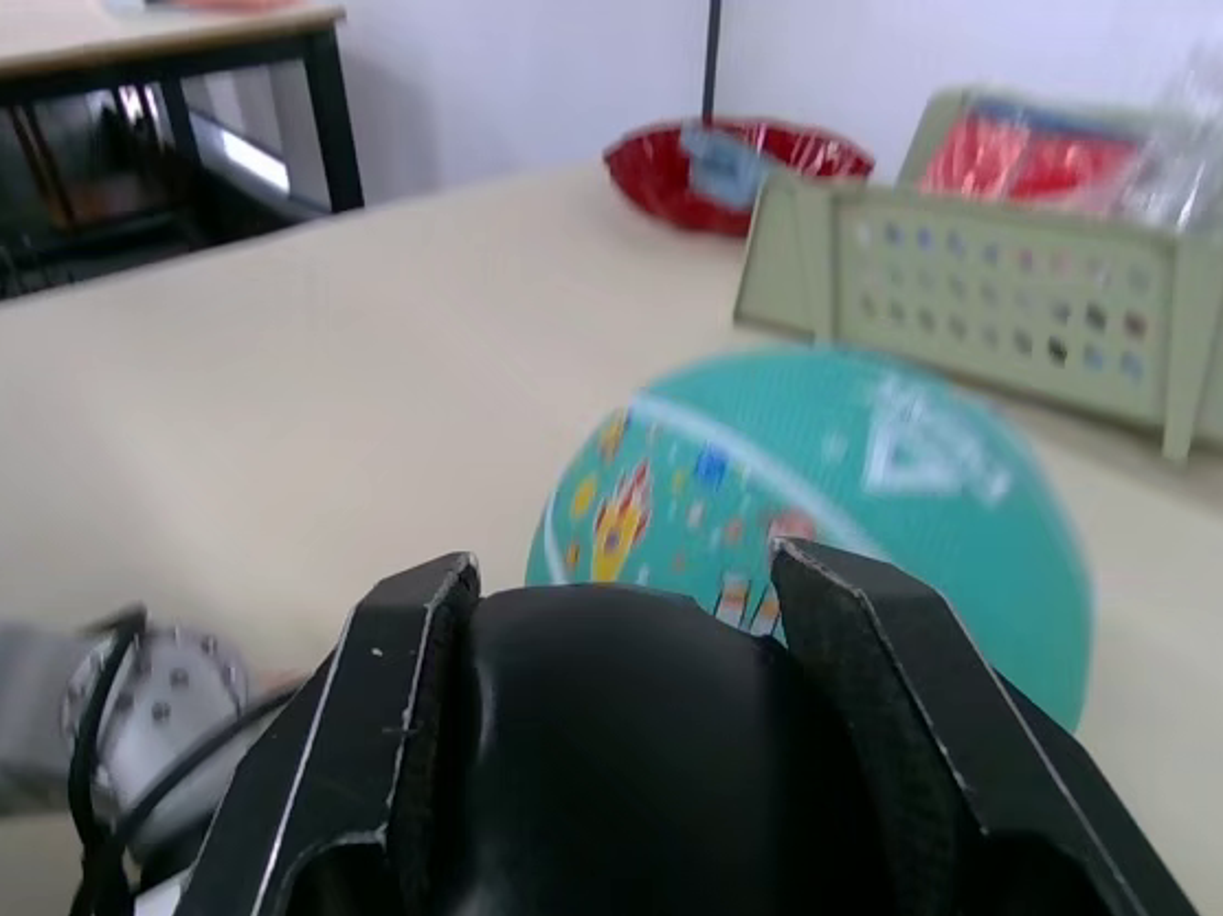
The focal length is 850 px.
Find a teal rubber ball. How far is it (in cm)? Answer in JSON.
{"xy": [844, 449], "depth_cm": 22.0}
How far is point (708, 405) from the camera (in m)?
0.25
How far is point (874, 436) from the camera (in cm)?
22.2
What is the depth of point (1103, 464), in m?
0.47
